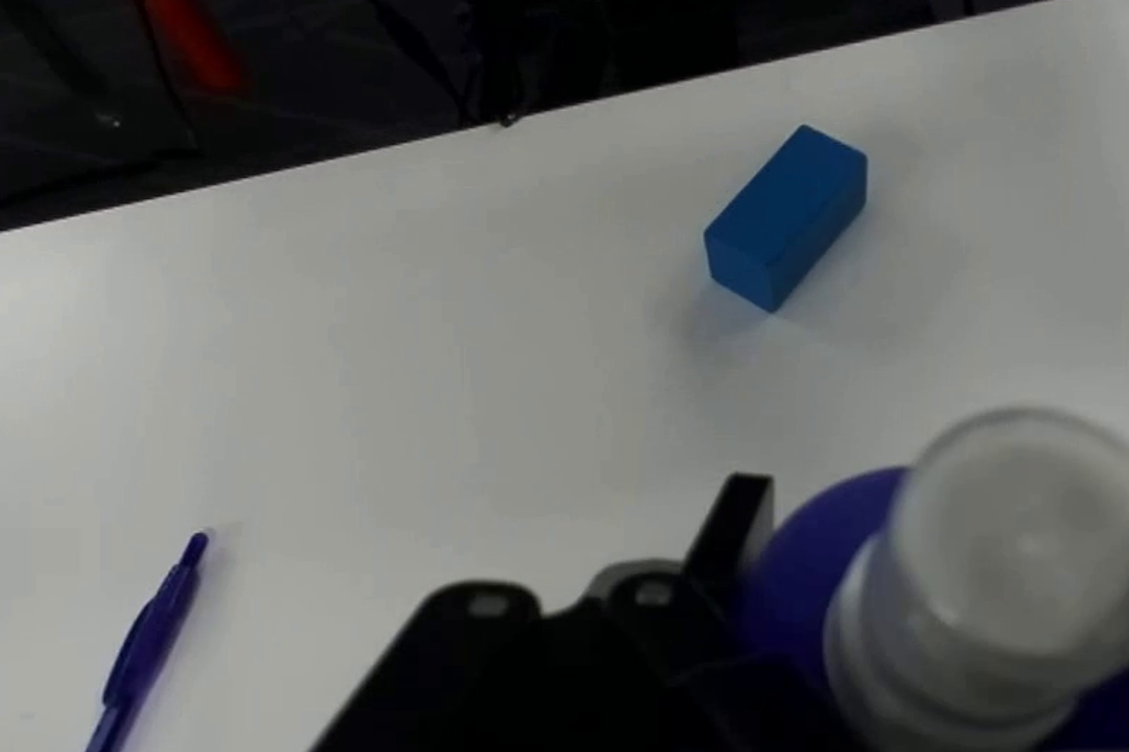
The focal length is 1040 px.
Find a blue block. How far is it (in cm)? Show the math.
Position in the image: (783, 217)
Endpoints: (725, 288), (847, 146)
Apparent size = √((847 − 725)² + (288 − 146)²) = 187 px
Physical size ≈ 6.8 cm
Depth = focal length × physical size / apparent size = 1040 × 6.8 / 187 = 37.8 cm
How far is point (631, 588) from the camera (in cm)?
12.5
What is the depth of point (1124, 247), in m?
0.38
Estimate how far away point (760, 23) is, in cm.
150.2
